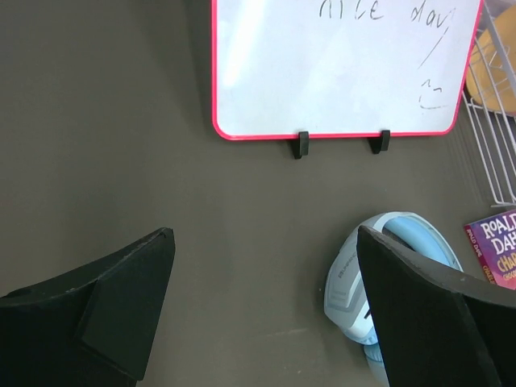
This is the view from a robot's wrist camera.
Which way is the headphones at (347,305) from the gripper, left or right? right
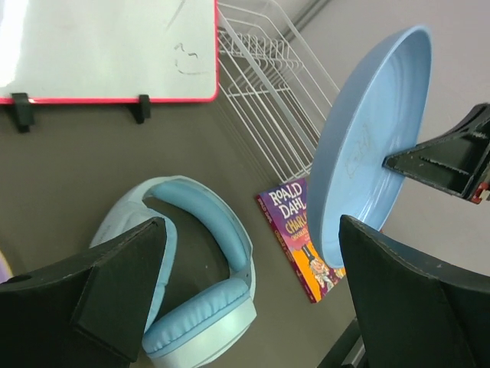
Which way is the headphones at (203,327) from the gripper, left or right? left
